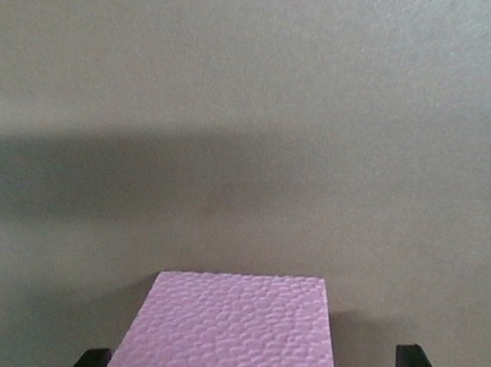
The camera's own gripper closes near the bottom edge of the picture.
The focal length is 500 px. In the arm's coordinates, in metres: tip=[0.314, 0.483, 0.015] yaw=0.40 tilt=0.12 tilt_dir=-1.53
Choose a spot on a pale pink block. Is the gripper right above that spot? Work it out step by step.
Pale pink block: pixel (228, 347)
Going straight down, the gripper lands at: (256, 356)
Error right in the image ≈ -0.005 m
Error up in the image ≈ 0.017 m
Image right, in the arm's axes = (cos(yaw), sin(yaw)) = (cos(0.40), sin(0.40)) = (0.921, 0.389)
Image up, in the arm's axes = (-sin(yaw), cos(yaw)) = (-0.389, 0.921)
Move = error right × image right + error up × image up = -0.005 × (0.921, 0.389) + 0.017 × (-0.389, 0.921) = (-0.011, 0.014) m
Target = tip + move = (0.314, 0.483) + (-0.011, 0.014) = (0.303, 0.497) m
Length of the move = √((-0.011)² + 0.014²) = 0.018 m
Lined up (within 0.02 m)? 0.018 < 0.02, so yes
